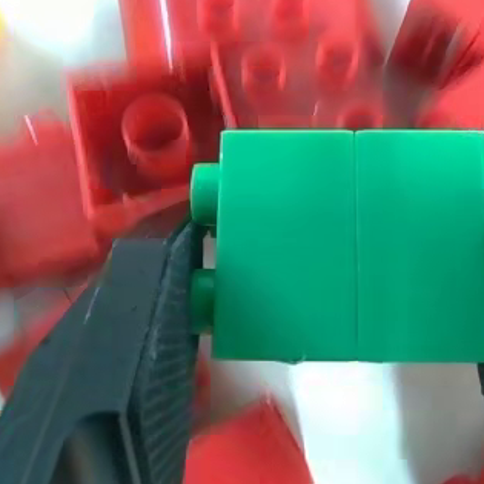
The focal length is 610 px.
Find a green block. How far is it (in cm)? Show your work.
Position in the image: (348, 240)
Endpoints: (271, 130), (275, 359)
Size in pixels = √((275 - 271)² + (359 - 130)²) = 229 px
True size ≈ 3.3 cm
Distance from the camera = focal length · true size / size in pixels = 610 · 3.3 / 229 = 8.8 cm
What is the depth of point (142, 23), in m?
0.120
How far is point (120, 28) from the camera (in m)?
0.140
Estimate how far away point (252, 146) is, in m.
0.091
